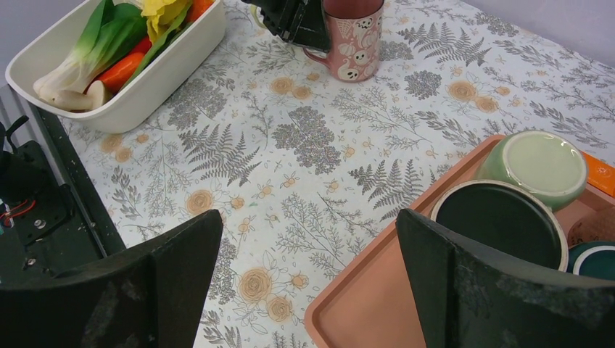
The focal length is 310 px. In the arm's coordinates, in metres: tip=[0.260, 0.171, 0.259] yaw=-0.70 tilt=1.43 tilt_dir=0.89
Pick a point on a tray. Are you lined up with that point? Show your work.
Tray: pixel (362, 315)
Going straight down, the gripper lands at: (336, 302)
Offset right in the image: about 0.027 m
Offset up in the image: about -0.012 m
Image right, in the arm's axes = (cos(yaw), sin(yaw)) = (cos(-0.70), sin(-0.70)) = (0.765, -0.644)
Image up, in the arm's axes = (-sin(yaw), cos(yaw)) = (0.644, 0.765)
Move = offset right * image right + offset up * image up = 0.027 * (0.765, -0.644) + (-0.012) * (0.644, 0.765) = (0.013, -0.027) m
Goal = tip + move = (0.260, 0.171) + (0.013, -0.027) = (0.273, 0.144) m
Distance to move = sqrt(0.013^2 + (-0.027)^2) = 0.030 m
Lined up (within 0.02 m)? 0.030 >= 0.02, so no
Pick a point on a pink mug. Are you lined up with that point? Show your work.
Pink mug: pixel (351, 61)
Going straight down, the gripper lands at: (336, 302)
Offset right in the image: about 0.040 m
Offset up in the image: about 0.338 m
Image right, in the arm's axes = (cos(yaw), sin(yaw)) = (cos(-0.70), sin(-0.70)) = (0.765, -0.644)
Image up, in the arm's axes = (-sin(yaw), cos(yaw)) = (0.644, 0.765)
Move = offset right * image right + offset up * image up = 0.040 * (0.765, -0.644) + 0.338 * (0.644, 0.765) = (0.248, 0.233) m
Goal = tip + move = (0.260, 0.171) + (0.248, 0.233) = (0.508, 0.404) m
Distance to move = sqrt(0.248^2 + 0.233^2) = 0.340 m
Lined up (within 0.02 m)? 0.340 >= 0.02, so no
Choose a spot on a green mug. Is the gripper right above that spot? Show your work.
Green mug: pixel (534, 161)
Going straight down, the gripper lands at: (336, 302)
Offset right in the image: about 0.199 m
Offset up in the image: about 0.106 m
Image right, in the arm's axes = (cos(yaw), sin(yaw)) = (cos(-0.70), sin(-0.70)) = (0.765, -0.644)
Image up, in the arm's axes = (-sin(yaw), cos(yaw)) = (0.644, 0.765)
Move = offset right * image right + offset up * image up = 0.199 * (0.765, -0.644) + 0.106 * (0.644, 0.765) = (0.220, -0.047) m
Goal = tip + move = (0.260, 0.171) + (0.220, -0.047) = (0.480, 0.124) m
Distance to move = sqrt(0.220^2 + (-0.047)^2) = 0.225 m
Lined up (within 0.02 m)? 0.225 >= 0.02, so no
